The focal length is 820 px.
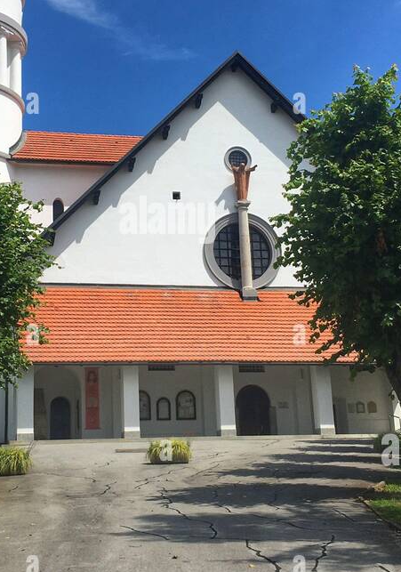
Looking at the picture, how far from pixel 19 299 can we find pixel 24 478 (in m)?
4.96

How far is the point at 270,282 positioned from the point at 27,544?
2210 cm

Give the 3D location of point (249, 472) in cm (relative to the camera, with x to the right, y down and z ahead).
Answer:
(119, 456, 2034)

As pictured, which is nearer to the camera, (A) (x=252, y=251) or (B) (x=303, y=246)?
(B) (x=303, y=246)

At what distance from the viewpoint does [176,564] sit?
35.2ft

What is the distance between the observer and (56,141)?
4150cm

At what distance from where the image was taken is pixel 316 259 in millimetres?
16929

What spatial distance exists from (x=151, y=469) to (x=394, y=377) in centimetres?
711

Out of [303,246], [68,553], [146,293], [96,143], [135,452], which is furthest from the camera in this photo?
[96,143]

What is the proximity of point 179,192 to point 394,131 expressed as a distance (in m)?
16.9

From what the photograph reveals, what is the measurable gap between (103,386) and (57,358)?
3.60 meters

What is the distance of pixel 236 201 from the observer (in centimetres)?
3381

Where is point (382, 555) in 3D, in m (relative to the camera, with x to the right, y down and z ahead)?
(2.47, 3.66, 11.40)

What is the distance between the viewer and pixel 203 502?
16118 mm

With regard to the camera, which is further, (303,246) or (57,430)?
(57,430)

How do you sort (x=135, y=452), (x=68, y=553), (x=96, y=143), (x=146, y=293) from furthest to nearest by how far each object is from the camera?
(x=96, y=143), (x=146, y=293), (x=135, y=452), (x=68, y=553)

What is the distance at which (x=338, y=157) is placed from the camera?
57.4ft

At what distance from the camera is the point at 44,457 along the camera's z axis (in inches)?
940

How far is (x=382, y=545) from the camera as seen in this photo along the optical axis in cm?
1205

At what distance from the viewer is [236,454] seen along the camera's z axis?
79.7ft

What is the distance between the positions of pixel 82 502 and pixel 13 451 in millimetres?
5942

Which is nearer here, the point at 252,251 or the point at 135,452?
the point at 135,452

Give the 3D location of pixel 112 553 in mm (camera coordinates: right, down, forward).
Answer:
(-1230, 3718, 11515)
